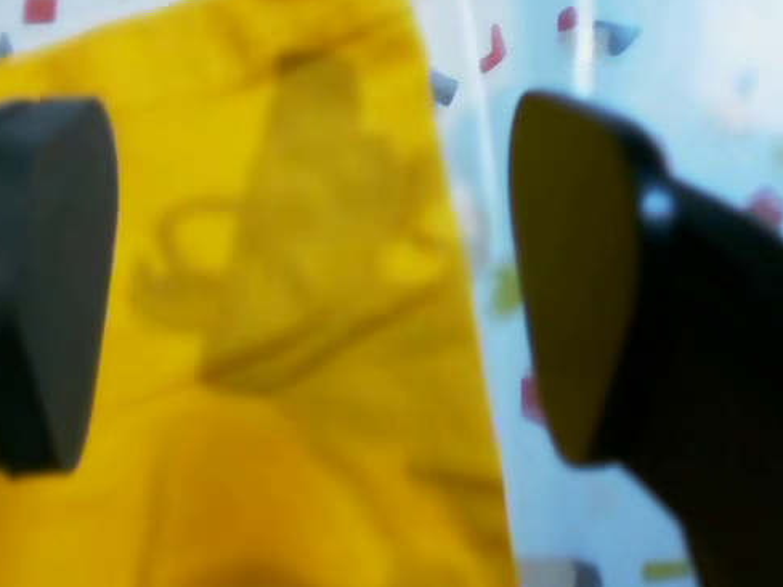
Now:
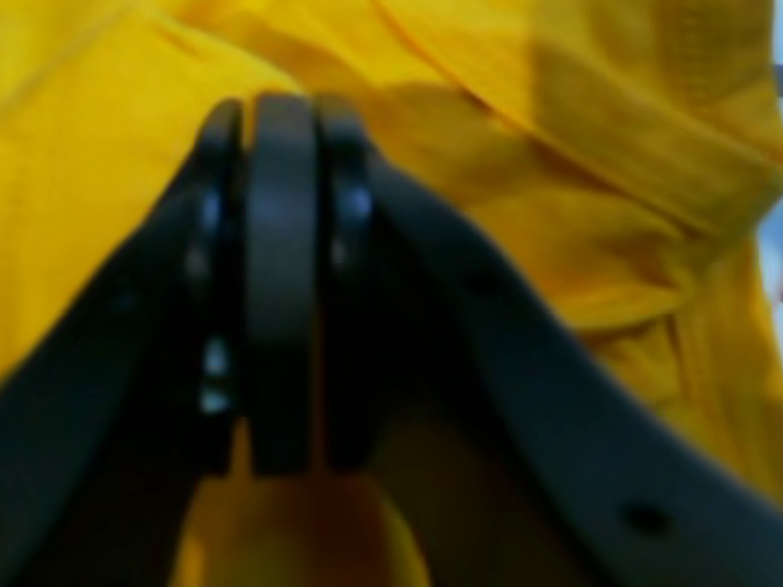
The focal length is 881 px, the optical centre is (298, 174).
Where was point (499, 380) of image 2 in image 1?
on the gripper
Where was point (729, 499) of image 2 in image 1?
on the gripper
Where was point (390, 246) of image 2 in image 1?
on the gripper
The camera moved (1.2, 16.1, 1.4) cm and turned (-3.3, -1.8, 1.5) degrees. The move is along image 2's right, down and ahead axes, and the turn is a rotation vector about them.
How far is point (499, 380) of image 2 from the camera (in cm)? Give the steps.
In image 1: it moves with the camera, so can't triangulate
Depth by eye ≈ 6.9 cm
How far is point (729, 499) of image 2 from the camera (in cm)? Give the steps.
In image 1: it moves with the camera, so can't triangulate
Depth by eye ≈ 5.8 cm
